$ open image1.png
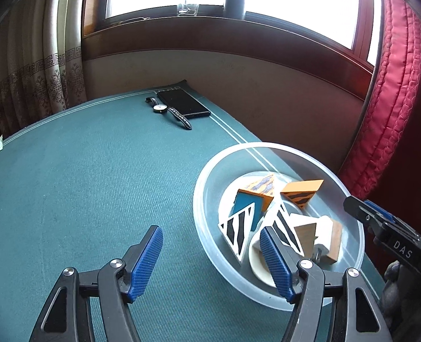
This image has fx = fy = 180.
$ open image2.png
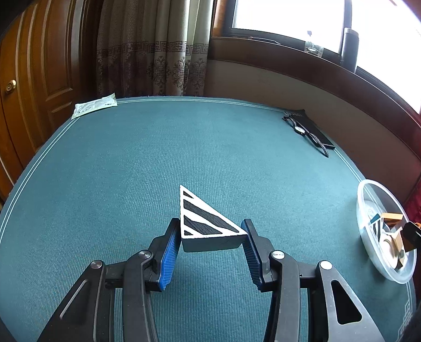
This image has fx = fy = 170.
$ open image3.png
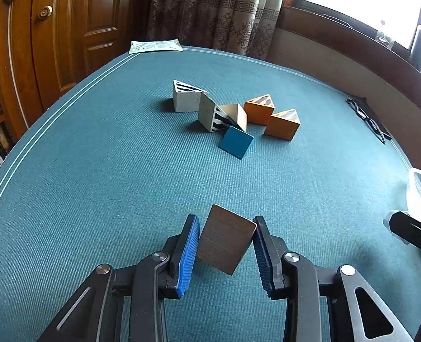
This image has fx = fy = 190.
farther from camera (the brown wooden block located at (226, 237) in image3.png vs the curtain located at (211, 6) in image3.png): The curtain
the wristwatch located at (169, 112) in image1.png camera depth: 33 centimetres
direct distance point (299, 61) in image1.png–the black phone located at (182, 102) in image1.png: 36 centimetres
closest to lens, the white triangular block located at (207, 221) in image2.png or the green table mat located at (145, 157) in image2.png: The white triangular block
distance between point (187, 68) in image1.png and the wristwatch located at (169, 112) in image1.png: 25 centimetres
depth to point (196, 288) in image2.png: 12 centimetres
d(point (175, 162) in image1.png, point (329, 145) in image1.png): 56 centimetres
